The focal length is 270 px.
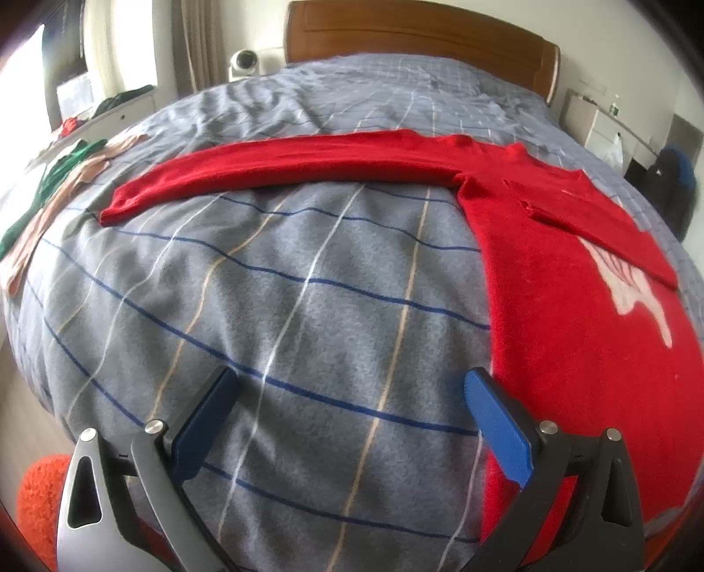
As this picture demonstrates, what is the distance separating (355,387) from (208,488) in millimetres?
71

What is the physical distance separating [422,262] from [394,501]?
11.0cm

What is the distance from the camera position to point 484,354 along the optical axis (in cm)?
10.4

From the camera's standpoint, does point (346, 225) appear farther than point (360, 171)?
No

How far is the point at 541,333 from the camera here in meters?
0.107

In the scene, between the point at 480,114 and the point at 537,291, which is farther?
the point at 480,114

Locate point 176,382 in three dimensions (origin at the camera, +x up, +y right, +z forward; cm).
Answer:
(-3.8, -7.2, 9.1)

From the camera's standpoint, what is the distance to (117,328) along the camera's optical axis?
9.8 centimetres

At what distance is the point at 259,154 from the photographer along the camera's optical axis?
8.35 inches

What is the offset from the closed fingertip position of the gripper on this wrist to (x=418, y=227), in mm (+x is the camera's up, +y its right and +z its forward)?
(73, 42, 24)

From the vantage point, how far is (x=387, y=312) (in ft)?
0.376

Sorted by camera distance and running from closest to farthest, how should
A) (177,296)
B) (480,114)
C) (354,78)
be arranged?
(177,296) → (480,114) → (354,78)

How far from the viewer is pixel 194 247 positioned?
0.441ft

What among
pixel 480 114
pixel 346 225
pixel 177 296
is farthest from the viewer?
pixel 480 114

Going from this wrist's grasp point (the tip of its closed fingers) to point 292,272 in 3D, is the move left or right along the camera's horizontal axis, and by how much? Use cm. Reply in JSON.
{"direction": "left", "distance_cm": 2.7}

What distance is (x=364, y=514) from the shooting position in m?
0.071

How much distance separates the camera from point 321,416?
0.089m

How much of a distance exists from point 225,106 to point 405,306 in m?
0.514

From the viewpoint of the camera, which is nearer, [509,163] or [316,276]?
[316,276]

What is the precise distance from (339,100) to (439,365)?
50.7 cm

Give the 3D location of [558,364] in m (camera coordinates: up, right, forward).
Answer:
(-0.035, 0.100, 0.097)

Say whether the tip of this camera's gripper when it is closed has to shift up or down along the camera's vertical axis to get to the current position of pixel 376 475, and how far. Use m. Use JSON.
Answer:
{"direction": "down", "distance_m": 0.030}

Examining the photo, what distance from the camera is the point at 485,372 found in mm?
92

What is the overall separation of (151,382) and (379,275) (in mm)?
116

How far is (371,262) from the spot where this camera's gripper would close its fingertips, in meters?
0.050

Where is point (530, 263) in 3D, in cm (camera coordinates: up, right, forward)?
(1.6, 10.9, 13.6)

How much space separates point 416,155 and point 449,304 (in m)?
0.162
